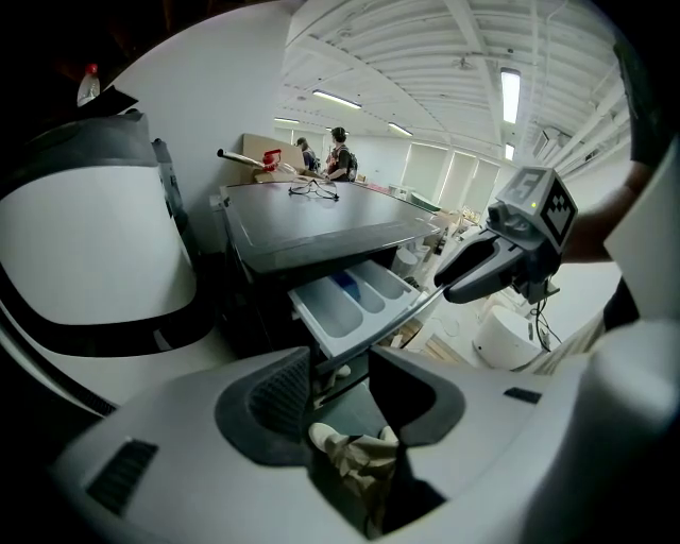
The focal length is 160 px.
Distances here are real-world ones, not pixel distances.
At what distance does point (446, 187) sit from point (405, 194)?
1.611 metres

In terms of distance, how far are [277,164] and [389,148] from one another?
661.1 centimetres

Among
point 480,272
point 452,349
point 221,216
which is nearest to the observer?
point 480,272

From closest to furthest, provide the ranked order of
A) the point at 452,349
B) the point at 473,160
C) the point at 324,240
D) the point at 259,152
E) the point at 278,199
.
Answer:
the point at 324,240 < the point at 278,199 < the point at 259,152 < the point at 452,349 < the point at 473,160

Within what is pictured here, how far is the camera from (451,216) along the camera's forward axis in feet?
13.514

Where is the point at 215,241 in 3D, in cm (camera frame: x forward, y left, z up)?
(123.5, 115.4, 26.6)

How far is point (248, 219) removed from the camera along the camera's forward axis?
23.5 cm

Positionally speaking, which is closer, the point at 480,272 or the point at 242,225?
the point at 480,272

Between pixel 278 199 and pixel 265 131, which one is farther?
pixel 265 131

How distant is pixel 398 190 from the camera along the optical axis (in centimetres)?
563.9

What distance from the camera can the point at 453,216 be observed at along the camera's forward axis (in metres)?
4.014

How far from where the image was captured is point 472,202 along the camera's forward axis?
4534 millimetres

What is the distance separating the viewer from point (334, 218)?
288 mm

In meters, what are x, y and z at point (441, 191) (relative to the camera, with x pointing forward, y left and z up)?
(5.063, -3.745, 2.956)

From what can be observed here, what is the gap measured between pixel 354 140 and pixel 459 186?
4.663m

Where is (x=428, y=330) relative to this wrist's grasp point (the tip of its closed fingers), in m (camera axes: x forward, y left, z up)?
(1.414, -0.924, -0.590)

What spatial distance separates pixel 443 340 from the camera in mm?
1431

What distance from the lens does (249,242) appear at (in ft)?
0.577

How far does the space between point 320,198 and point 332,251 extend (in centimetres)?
27.5

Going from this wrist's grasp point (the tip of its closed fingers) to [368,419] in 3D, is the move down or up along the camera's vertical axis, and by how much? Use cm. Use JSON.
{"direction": "down", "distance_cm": 71.8}

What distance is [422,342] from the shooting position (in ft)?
4.586

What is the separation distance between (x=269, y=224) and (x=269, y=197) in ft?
0.613

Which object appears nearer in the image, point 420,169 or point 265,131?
point 265,131

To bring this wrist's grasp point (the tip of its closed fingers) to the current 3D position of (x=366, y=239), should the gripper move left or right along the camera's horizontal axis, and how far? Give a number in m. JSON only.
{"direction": "right", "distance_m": 0.028}

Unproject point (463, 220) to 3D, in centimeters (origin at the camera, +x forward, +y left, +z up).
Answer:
(437.3, -401.2, 164.9)

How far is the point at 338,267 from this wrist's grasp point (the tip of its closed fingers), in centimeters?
10.0

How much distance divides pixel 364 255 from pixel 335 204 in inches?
8.53
